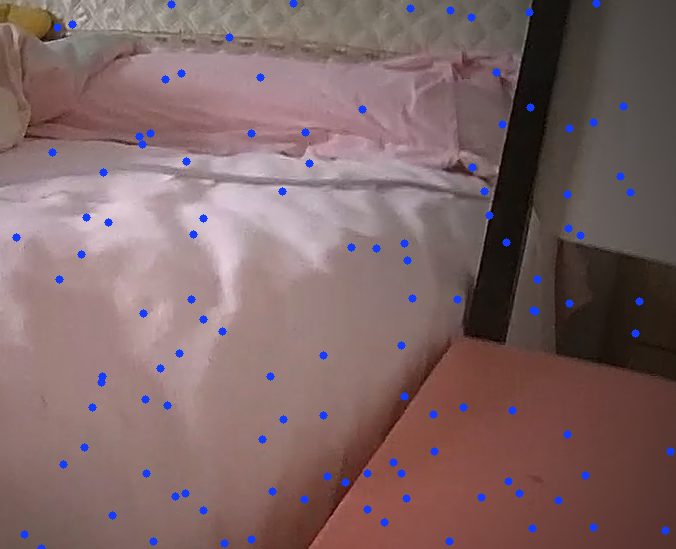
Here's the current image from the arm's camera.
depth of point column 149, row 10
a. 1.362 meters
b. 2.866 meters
a.

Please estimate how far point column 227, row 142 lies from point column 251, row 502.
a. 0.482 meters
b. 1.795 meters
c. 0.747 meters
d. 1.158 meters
c.

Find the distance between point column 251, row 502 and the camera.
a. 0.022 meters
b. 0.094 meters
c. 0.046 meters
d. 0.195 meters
d.

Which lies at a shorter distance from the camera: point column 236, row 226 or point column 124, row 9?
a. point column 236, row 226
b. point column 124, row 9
a.

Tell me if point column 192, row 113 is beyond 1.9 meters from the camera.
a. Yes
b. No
b.

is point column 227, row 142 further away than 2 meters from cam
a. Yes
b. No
b.

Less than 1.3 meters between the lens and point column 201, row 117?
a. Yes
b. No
a.

